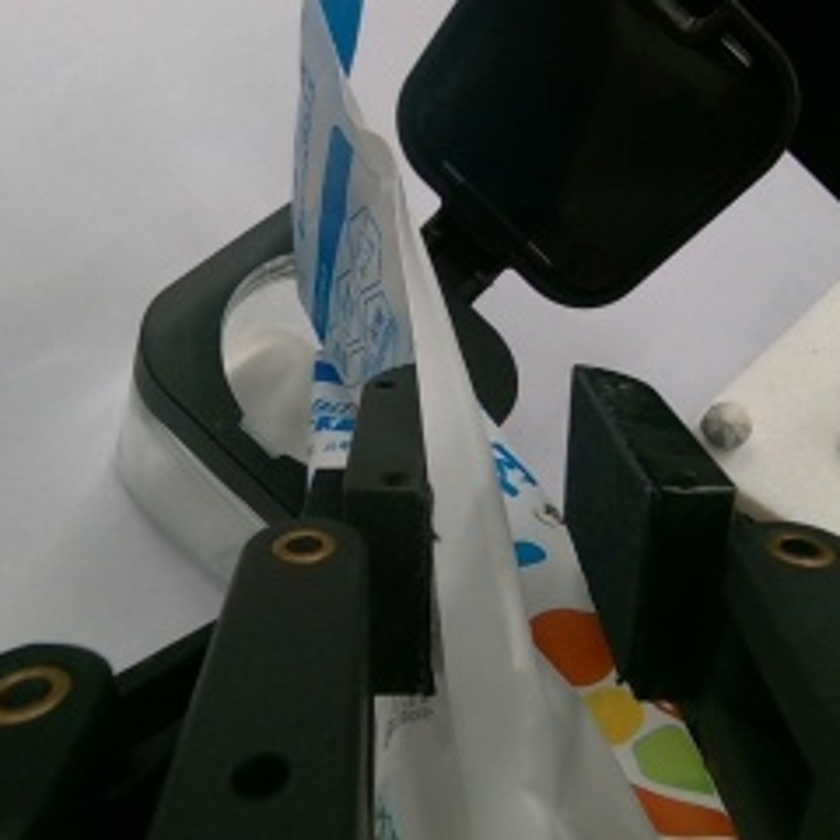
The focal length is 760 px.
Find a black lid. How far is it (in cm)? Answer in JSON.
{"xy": [600, 113], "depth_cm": 16.3}
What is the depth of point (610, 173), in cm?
16.8
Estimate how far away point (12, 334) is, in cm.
22.3
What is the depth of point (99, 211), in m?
0.250
